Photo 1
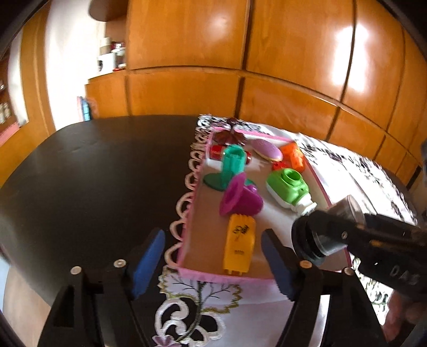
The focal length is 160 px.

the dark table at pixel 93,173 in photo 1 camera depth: 24.8 centimeters
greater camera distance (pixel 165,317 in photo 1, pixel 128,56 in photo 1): pixel 128,56 in photo 1
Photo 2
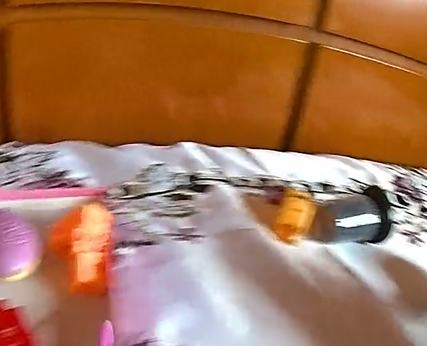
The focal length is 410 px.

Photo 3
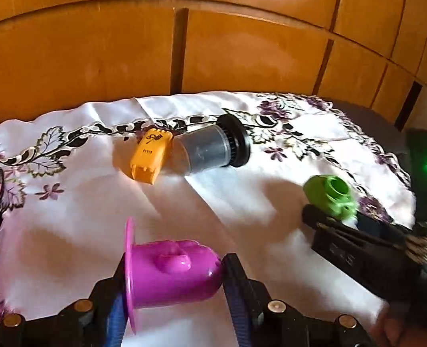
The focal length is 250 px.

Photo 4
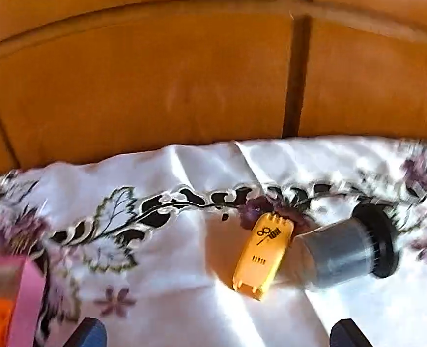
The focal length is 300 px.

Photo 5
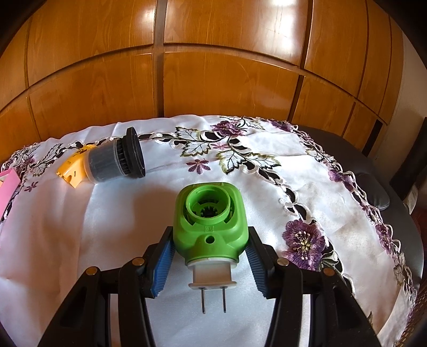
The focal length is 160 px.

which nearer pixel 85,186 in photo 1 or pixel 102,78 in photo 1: pixel 85,186 in photo 1
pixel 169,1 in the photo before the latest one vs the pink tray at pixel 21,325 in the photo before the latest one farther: pixel 169,1 in the photo before the latest one
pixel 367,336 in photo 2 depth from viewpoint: 25.8 centimeters
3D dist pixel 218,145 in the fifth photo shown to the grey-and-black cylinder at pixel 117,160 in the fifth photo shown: 14.6 centimeters
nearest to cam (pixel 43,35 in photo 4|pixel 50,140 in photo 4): pixel 43,35 in photo 4
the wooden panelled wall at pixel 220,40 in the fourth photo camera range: 31.8 centimeters
